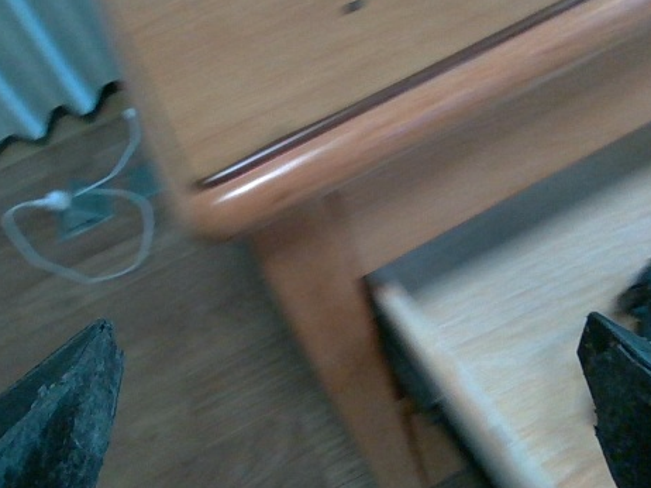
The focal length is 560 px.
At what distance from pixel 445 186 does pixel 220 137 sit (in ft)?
0.35

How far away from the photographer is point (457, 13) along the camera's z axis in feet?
0.78

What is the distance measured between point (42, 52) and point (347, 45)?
1.25 metres

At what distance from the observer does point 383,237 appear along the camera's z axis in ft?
0.87

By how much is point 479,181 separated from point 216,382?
1.969 ft

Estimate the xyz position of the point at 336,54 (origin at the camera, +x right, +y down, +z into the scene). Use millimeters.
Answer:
(4, -81, 238)

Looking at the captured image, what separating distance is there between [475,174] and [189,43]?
0.16 meters

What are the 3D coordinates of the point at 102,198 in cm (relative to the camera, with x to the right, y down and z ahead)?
(-47.6, -9.8, 116.6)

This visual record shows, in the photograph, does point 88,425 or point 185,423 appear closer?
point 88,425

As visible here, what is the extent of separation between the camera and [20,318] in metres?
0.97

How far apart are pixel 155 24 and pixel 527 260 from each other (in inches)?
11.13

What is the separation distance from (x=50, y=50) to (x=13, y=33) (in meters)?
0.08

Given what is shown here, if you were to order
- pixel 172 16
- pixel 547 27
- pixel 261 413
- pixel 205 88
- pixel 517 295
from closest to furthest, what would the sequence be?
pixel 547 27 → pixel 205 88 → pixel 172 16 → pixel 517 295 → pixel 261 413

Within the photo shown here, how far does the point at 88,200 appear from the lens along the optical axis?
1169mm

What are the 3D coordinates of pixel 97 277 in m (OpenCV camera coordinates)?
(-0.413, 0.060, 0.994)

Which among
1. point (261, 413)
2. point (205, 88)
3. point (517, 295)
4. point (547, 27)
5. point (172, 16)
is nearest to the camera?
point (547, 27)

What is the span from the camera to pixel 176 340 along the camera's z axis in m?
0.85

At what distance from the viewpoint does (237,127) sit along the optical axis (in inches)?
8.57

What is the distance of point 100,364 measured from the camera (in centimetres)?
9.3

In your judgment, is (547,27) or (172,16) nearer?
(547,27)

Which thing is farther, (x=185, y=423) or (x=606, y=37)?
(x=185, y=423)

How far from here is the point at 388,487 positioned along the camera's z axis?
0.47 m

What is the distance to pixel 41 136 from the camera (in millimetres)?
1370
